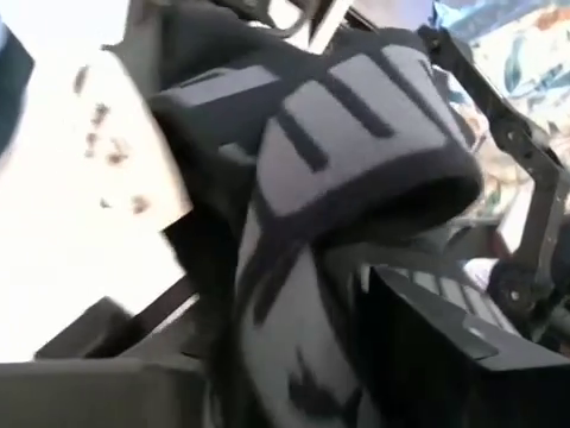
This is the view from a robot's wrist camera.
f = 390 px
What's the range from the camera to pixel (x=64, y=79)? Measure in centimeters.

Approximately 47.1 centimeters.

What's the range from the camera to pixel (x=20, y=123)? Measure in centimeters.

Approximately 43.2 centimeters.

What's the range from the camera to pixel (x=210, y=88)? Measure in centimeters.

Approximately 11.7 centimeters.

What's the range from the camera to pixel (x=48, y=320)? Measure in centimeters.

Approximately 41.4 centimeters.

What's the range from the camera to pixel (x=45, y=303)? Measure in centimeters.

Approximately 41.5 centimeters.

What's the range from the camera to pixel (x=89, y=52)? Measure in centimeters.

Approximately 49.3 centimeters.

